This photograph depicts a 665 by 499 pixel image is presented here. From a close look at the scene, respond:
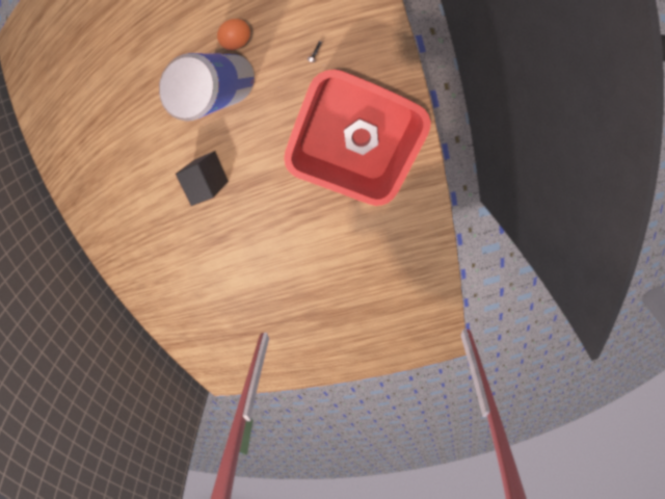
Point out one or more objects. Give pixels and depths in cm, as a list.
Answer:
- can (204, 83): 22.8 cm
- ball (233, 33): 26.7 cm
- nut (365, 145): 35.8 cm
- bin (328, 142): 37.3 cm
- bolt (314, 53): 30.5 cm
- block (202, 178): 34.8 cm

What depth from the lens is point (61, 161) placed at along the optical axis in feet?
1.274

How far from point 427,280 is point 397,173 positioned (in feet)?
0.766

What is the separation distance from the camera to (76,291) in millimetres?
487

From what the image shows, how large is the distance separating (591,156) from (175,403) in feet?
3.516

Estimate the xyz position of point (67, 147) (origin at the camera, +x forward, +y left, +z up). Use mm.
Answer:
(374, 480, 178)

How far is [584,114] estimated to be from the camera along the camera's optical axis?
33.8 cm

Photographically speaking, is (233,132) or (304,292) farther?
(304,292)

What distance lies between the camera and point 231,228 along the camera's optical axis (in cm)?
45.5

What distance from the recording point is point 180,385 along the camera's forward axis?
0.708 m

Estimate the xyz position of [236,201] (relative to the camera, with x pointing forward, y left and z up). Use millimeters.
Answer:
(429, 142, 71)

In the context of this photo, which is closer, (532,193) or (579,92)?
(579,92)

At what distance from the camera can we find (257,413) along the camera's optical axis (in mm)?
2259

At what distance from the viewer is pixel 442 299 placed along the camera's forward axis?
521 mm

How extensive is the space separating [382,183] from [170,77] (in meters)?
0.272

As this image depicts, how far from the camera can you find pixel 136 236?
18.58 inches

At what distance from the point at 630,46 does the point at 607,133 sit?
15.2cm

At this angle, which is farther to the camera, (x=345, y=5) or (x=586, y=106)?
(x=586, y=106)
